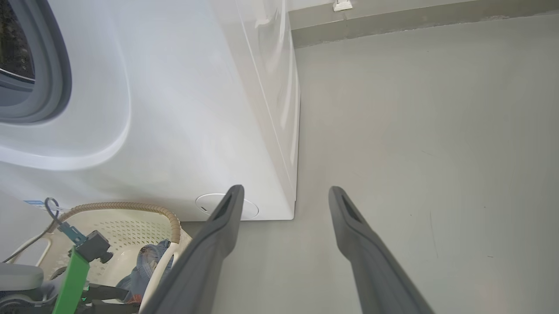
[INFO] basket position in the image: <131, 207>
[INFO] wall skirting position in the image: <392, 24>
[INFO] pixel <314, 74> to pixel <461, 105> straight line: 400 mm
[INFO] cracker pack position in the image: no cracker pack in this image
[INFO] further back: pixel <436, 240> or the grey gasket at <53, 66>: pixel <436, 240>
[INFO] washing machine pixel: <174, 108>
